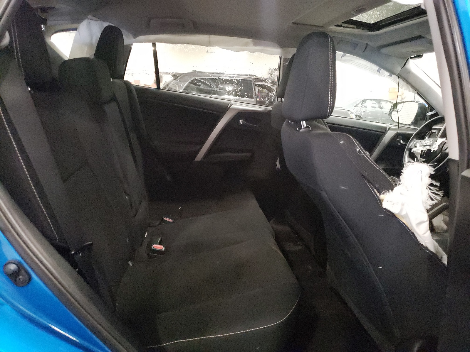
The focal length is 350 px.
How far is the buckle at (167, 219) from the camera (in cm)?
160.1
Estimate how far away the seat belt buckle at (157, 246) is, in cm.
134.5
